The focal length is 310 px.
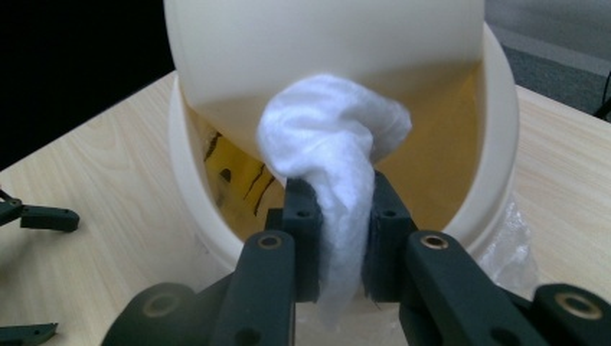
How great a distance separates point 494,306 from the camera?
0.05 m

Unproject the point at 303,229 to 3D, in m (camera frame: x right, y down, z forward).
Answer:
(0.000, 0.014, 0.076)

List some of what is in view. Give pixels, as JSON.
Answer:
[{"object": "white tissue wad", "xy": [327, 137]}]

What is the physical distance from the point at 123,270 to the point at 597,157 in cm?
40.6

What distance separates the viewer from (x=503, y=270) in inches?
8.44

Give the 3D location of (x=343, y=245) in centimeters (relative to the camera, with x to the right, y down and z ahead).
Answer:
(1.0, 1.9, 8.0)

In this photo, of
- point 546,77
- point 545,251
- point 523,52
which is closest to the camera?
point 545,251

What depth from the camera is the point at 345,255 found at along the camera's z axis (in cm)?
8.1

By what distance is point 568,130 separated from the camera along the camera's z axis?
0.28 m

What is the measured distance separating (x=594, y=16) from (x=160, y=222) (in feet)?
5.22

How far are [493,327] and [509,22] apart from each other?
5.522ft

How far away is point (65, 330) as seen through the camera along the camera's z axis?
9.44 inches

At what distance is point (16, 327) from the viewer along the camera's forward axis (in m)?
0.22

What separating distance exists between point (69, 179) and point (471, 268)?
1.285ft

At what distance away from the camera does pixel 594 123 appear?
0.28 meters

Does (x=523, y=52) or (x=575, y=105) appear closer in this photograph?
(x=575, y=105)

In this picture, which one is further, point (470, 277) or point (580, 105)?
point (580, 105)

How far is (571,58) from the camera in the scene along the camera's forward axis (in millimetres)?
1181
